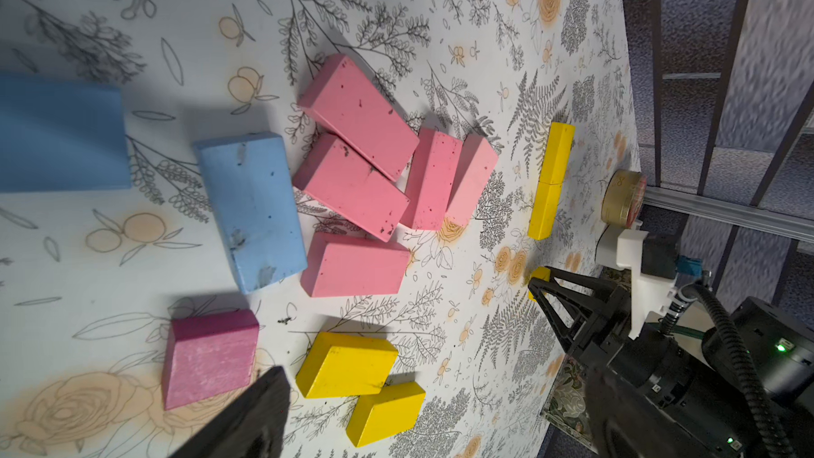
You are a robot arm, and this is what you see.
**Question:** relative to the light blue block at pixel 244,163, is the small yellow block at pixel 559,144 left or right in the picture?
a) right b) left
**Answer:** a

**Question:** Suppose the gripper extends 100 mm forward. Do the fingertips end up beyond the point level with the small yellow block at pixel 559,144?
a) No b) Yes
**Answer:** a

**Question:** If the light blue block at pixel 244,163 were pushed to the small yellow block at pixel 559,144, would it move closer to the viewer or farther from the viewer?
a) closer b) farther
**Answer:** b

